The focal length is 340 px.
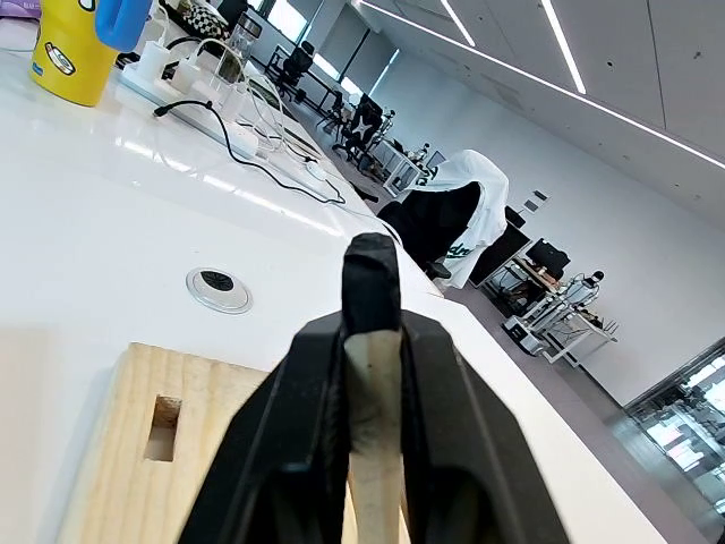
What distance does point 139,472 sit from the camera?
152 millimetres

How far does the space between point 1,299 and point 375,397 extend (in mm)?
238

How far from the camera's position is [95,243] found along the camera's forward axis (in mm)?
265

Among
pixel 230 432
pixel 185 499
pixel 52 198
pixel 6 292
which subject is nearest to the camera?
pixel 230 432

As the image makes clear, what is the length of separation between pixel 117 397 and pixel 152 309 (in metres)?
0.097

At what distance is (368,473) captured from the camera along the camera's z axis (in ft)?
0.259

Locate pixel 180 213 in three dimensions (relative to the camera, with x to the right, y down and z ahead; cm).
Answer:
(-20.2, -8.9, 36.8)

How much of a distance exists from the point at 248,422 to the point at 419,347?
1.41 inches

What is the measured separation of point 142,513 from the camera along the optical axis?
0.142 m

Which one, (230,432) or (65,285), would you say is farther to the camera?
(65,285)

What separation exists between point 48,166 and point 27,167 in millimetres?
18

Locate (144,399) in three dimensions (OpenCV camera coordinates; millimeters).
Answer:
(-116, 52, 177)

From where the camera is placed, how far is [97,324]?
0.216 m

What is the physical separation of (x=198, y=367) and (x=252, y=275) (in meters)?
0.167

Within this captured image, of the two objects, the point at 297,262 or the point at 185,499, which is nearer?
the point at 185,499

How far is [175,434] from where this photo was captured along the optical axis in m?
0.180

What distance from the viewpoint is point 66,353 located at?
0.192m

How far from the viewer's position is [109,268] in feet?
0.838

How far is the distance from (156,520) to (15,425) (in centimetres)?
8.1

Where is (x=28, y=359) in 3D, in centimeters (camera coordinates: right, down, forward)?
(-17.7, 3.3, 17.7)

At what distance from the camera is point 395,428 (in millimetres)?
77

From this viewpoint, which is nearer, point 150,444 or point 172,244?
point 150,444

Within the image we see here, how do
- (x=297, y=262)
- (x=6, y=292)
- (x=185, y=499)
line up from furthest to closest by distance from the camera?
(x=297, y=262) → (x=6, y=292) → (x=185, y=499)
